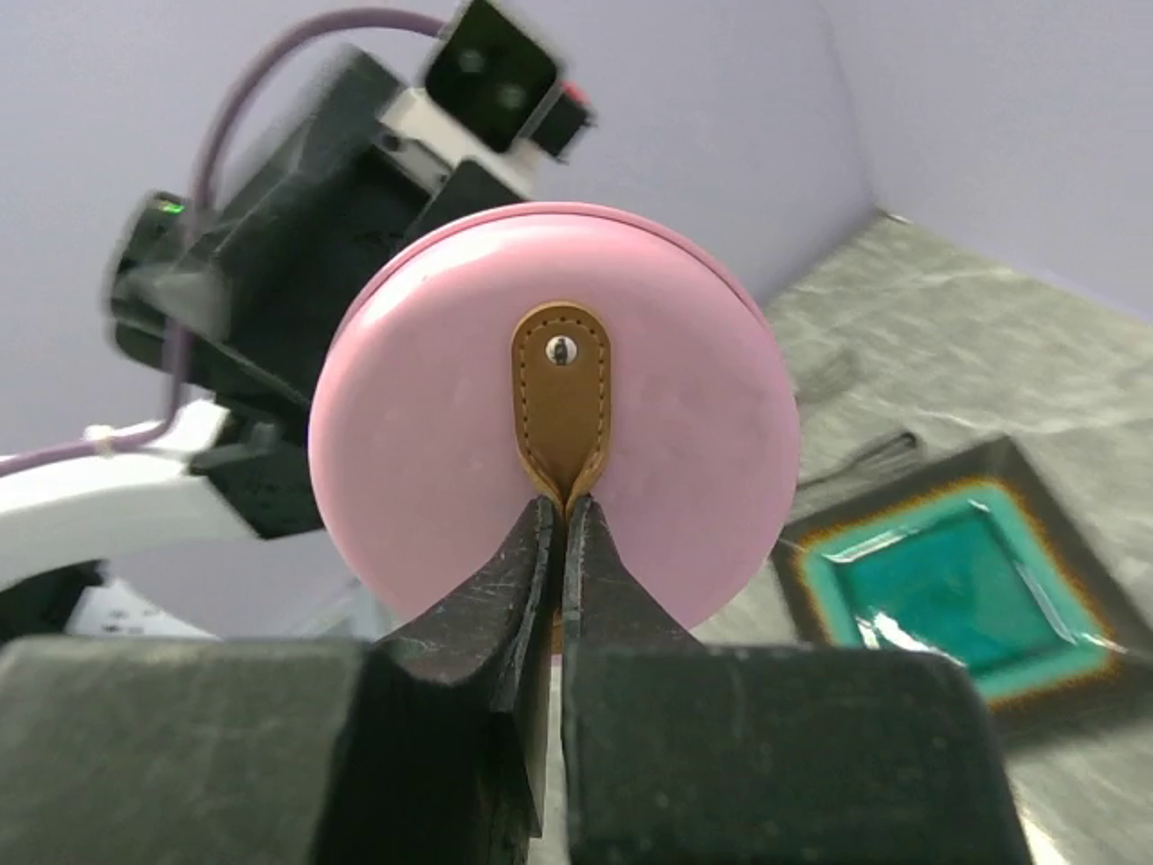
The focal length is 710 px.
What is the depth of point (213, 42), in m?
0.554
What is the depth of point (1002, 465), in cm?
53.5
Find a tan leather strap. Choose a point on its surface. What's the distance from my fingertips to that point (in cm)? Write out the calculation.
Where the fingertips would meet: at (564, 516), depth: about 14.9 cm
Tan leather strap: at (562, 386), depth: about 13.5 cm
Ahead = object depth - fingertip depth = 13.5 - 14.9 = -1.4 cm
Right of the fingertips: about 0.0 cm
Down from the fingertips: about -2.6 cm
Straight-line distance = sqrt(ahead^2 + right^2 + down^2) = sqrt((-1.4)^2 + 0.0^2 + (-2.6)^2) = 3.0 cm
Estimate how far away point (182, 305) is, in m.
0.180
